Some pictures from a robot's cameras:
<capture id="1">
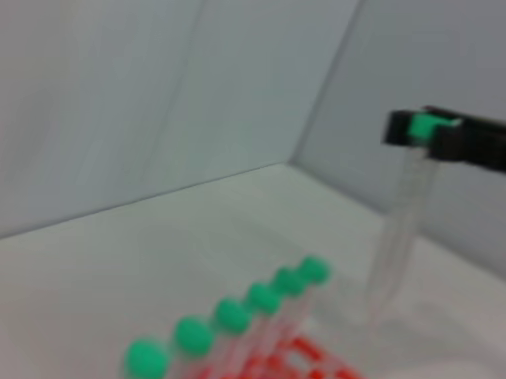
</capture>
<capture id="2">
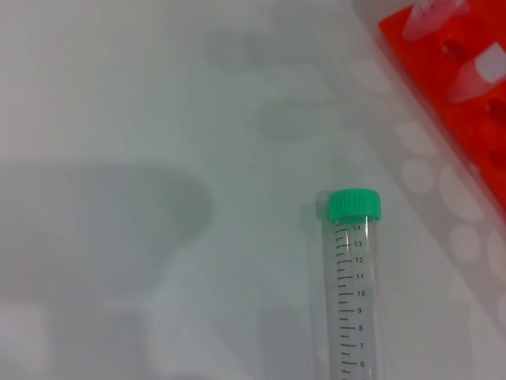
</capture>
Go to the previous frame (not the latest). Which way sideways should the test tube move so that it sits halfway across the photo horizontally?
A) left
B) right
B
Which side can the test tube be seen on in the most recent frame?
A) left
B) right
B
